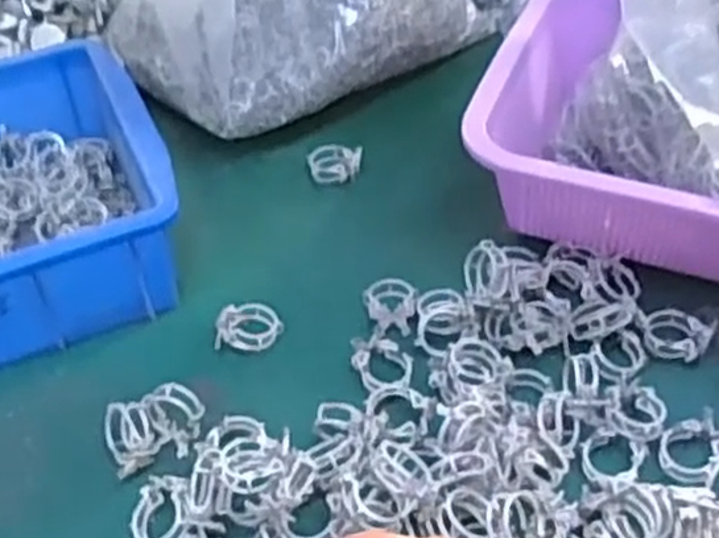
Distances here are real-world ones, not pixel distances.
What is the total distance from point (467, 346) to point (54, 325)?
0.20m

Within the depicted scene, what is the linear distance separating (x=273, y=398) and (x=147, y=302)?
0.279 ft

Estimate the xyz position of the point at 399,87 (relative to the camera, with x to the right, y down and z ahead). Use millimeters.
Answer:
(26, -121, 610)

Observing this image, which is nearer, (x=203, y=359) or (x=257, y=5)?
(x=203, y=359)

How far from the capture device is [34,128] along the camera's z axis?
542mm

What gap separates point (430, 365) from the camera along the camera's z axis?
433mm

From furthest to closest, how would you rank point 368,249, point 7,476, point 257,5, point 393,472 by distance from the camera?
point 257,5 > point 368,249 > point 7,476 > point 393,472

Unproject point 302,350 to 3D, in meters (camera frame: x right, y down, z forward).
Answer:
(-0.028, 0.040, 0.452)

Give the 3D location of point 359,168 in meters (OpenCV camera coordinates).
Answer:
(0.000, -0.060, 0.543)

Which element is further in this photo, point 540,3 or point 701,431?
point 540,3

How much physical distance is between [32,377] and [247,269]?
0.12 m

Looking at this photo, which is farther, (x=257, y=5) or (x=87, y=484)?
(x=257, y=5)

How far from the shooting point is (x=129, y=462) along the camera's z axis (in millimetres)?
403

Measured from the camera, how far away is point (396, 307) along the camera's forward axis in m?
0.46

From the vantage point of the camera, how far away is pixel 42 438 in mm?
425

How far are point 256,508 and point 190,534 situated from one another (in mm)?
31

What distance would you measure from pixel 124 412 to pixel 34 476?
5.1 centimetres

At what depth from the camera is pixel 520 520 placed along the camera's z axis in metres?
0.36

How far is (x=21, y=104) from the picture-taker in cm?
53.6

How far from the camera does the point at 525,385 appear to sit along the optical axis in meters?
0.43

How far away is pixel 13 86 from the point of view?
20.90 inches

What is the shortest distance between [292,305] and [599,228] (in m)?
0.16

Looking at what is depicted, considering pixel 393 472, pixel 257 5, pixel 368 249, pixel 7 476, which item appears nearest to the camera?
pixel 393 472
